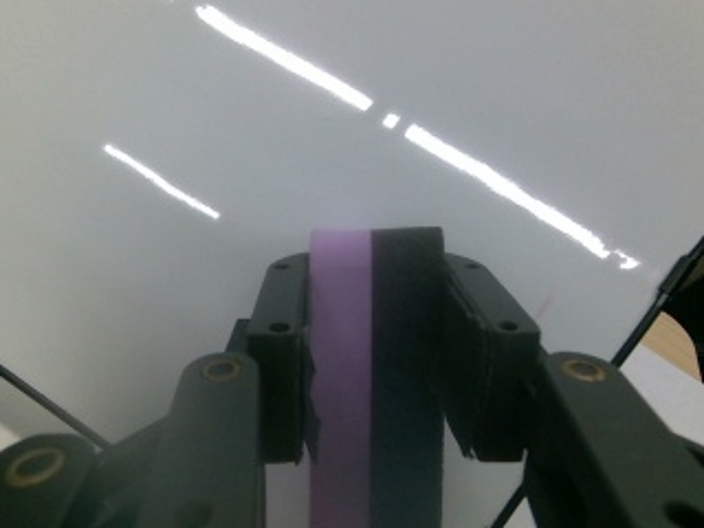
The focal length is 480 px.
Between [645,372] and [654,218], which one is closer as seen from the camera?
[654,218]

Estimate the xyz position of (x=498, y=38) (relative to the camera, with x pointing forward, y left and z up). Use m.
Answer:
(0.140, -0.042, 0.065)

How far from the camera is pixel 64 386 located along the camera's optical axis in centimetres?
14.5

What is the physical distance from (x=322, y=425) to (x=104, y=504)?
5.3cm

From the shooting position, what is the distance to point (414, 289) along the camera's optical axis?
10.2 centimetres

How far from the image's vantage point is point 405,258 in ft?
0.336

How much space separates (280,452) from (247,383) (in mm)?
18

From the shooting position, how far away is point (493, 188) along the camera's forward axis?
0.141m

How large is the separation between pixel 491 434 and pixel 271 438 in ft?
0.119

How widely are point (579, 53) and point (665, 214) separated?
0.171ft

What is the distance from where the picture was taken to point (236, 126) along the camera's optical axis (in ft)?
0.463

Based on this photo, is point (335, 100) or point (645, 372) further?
point (645, 372)

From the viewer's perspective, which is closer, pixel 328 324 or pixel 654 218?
pixel 328 324

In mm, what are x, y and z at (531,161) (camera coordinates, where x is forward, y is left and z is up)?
(140, -52, 30)

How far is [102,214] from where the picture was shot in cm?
14.3

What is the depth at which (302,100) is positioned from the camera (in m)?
0.141

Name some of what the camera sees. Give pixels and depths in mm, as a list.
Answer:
- board (139,122): 142 mm
- eraser (372,364): 103 mm

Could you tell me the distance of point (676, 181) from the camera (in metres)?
0.140
